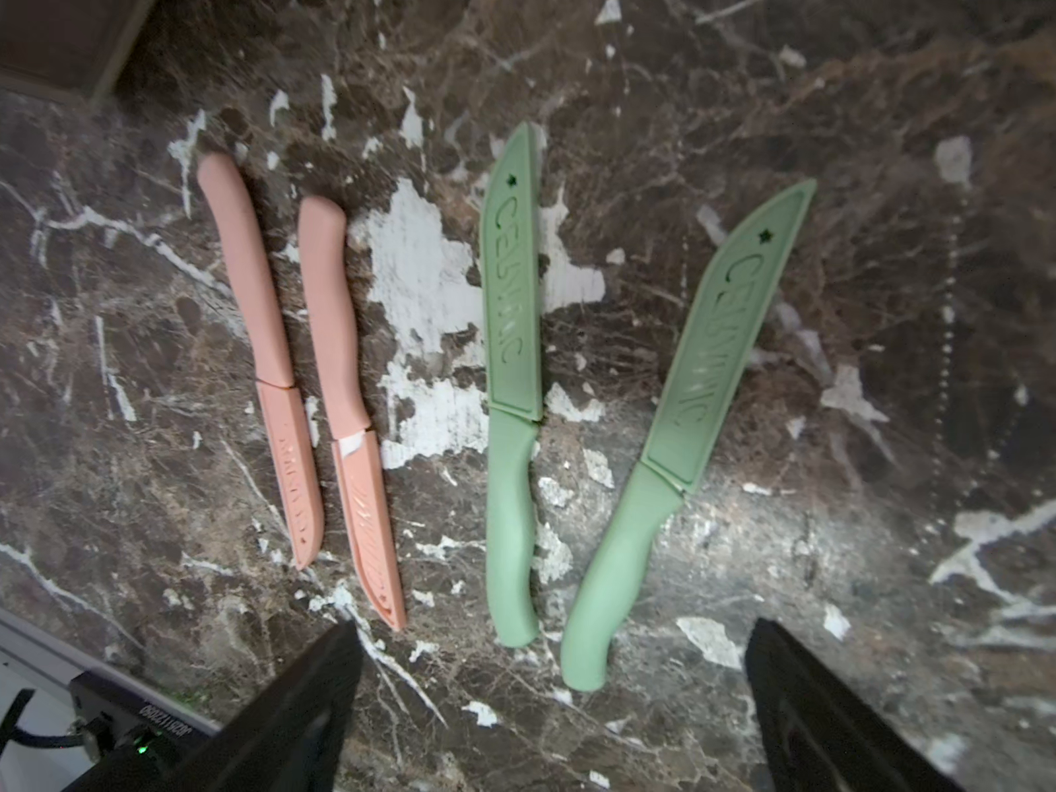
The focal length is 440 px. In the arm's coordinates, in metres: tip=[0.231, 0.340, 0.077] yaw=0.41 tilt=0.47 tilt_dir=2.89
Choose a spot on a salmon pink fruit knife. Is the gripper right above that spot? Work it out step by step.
Salmon pink fruit knife: pixel (333, 328)
Where the gripper would land: (617, 529)
Error right in the picture: about -0.112 m
Error up in the picture: about 0.060 m
Picture right, in the arm's axes = (cos(yaw), sin(yaw)) = (cos(0.41), sin(0.41)) = (0.917, 0.399)
Picture up, in the arm's axes = (-sin(yaw), cos(yaw)) = (-0.399, 0.917)
Move = error right * picture right + error up * picture up = -0.112 * (0.917, 0.399) + 0.060 * (-0.399, 0.917) = (-0.127, 0.010) m
Goal = tip + move = (0.231, 0.340) + (-0.127, 0.010) = (0.104, 0.350) m
Distance to move = sqrt((-0.127)^2 + 0.010^2) = 0.127 m
Lined up (within 0.02 m)? 0.127 >= 0.02, so no
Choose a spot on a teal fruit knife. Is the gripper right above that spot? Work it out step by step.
Teal fruit knife: pixel (747, 265)
Where the gripper would land: (617, 529)
Error right in the picture: about 0.034 m
Error up in the picture: about 0.078 m
Picture right, in the arm's axes = (cos(yaw), sin(yaw)) = (cos(0.41), sin(0.41)) = (0.917, 0.399)
Picture up, in the arm's axes = (-sin(yaw), cos(yaw)) = (-0.399, 0.917)
Move = error right * picture right + error up * picture up = 0.034 * (0.917, 0.399) + 0.078 * (-0.399, 0.917) = (0.000, 0.085) m
Goal = tip + move = (0.231, 0.340) + (0.000, 0.085) = (0.231, 0.425) m
Distance to move = sqrt(0.000^2 + 0.085^2) = 0.085 m
Lined up (within 0.02 m)? 0.085 >= 0.02, so no
